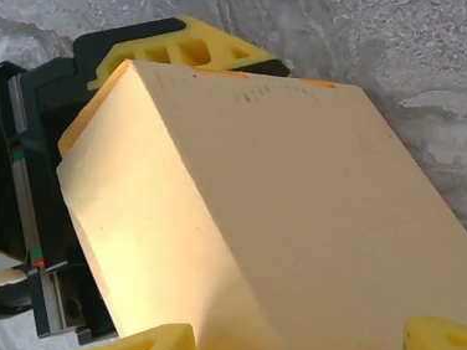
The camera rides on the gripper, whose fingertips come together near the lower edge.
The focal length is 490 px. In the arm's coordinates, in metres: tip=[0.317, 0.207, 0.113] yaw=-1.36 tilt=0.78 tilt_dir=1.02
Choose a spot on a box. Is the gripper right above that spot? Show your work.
Box: pixel (267, 219)
Going straight down, the gripper lands at: (299, 341)
Gap right in the picture ≈ -0.010 m
Gap up in the picture ≈ 0.023 m
Picture right, in the arm's axes = (cos(yaw), sin(yaw)) = (cos(-1.36), sin(-1.36)) = (0.209, -0.978)
Picture up, in the arm's axes = (-sin(yaw), cos(yaw)) = (0.978, 0.209)
Move = gap right × picture right + gap up × picture up = -0.010 × (0.209, -0.978) + 0.023 × (0.978, 0.209) = (0.020, 0.015) m
Goal = tip + move = (0.317, 0.207) + (0.020, 0.015) = (0.337, 0.222) m
Distance to move = √(0.020² + 0.015²) = 0.025 m
Lined up (within 0.02 m)? 0.025 ≥ 0.02, so no
